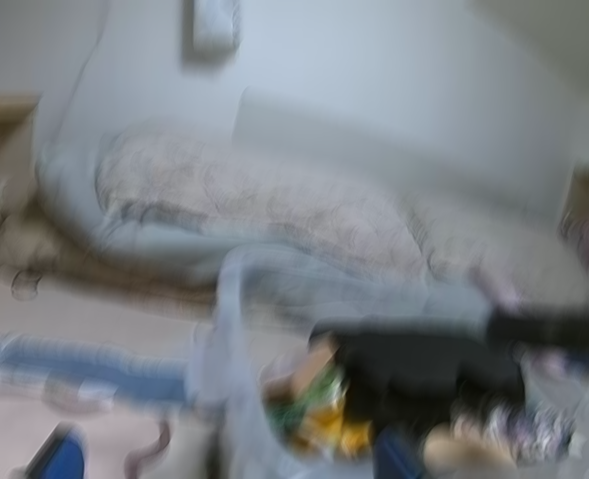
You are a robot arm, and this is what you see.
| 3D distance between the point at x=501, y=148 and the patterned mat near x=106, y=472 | 1513 millimetres |
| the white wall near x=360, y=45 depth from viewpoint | 1098 millimetres |
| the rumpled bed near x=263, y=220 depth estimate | 727 millimetres |
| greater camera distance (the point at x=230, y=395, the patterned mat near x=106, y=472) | the patterned mat near x=106, y=472 |
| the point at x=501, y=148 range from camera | 1321 millimetres |
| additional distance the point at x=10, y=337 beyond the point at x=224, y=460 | 69 millimetres |
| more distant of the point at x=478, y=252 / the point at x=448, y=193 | the point at x=448, y=193 |
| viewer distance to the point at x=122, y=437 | 329 millimetres |
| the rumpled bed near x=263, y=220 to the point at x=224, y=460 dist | 454 millimetres |
